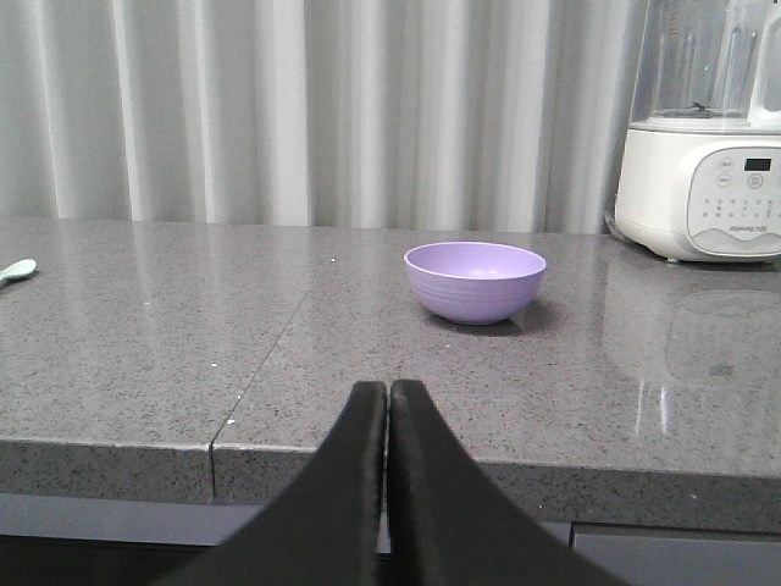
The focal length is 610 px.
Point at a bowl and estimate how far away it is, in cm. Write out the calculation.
Position in the image: (475, 280)
Opposite edges: (411, 283), (539, 283)
Apparent span = 539 − 411 = 128 px
Physical span ≈ 11.5 cm
Distance = focal length × physical span ÷ apparent span = 610 × 11.5 ÷ 128 = 54.8 cm
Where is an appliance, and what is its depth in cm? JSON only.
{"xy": [709, 147], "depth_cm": 72.2}
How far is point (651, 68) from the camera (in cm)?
84.8
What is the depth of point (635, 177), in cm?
83.0
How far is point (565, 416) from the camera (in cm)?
41.5
